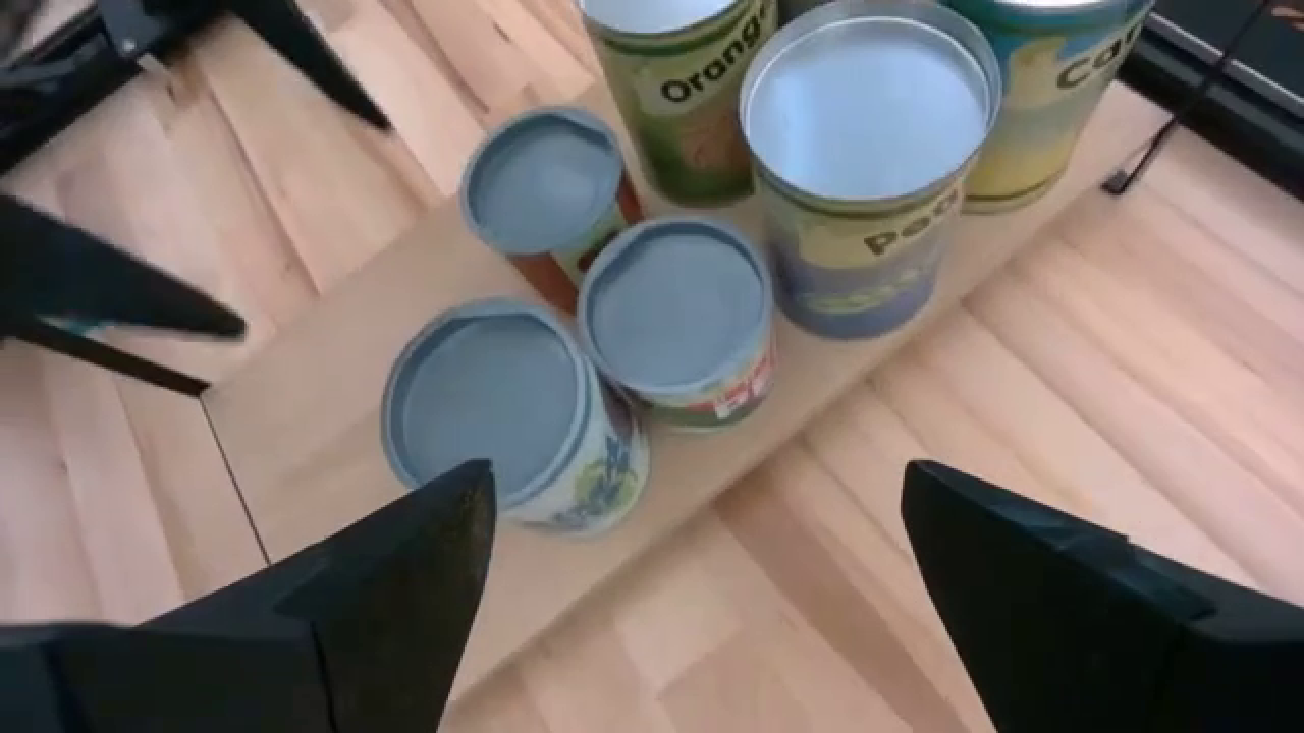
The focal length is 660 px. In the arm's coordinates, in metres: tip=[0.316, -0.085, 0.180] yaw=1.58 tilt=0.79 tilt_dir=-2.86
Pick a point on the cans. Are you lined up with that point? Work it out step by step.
Cans: pixel (675, 326)
Going straight down, the gripper lands at: (786, 580)
Offset right in the picture: about -0.024 m
Offset up in the picture: about 0.072 m
Picture right, in the arm's axes = (cos(yaw), sin(yaw)) = (cos(1.58), sin(1.58)) = (-0.009, 1.000)
Picture up, in the arm's axes = (-sin(yaw), cos(yaw)) = (-1.000, -0.009)
Move = offset right * picture right + offset up * picture up = -0.024 * (-0.009, 1.000) + 0.072 * (-1.000, -0.009) = (-0.072, -0.025) m
New position = tip + move = (0.316, -0.085) + (-0.072, -0.025) = (0.244, -0.110) m
Length of the move = sqrt((-0.072)^2 + (-0.025)^2) = 0.076 m
Lined up (within 0.02 m)? 0.076 >= 0.02, so no
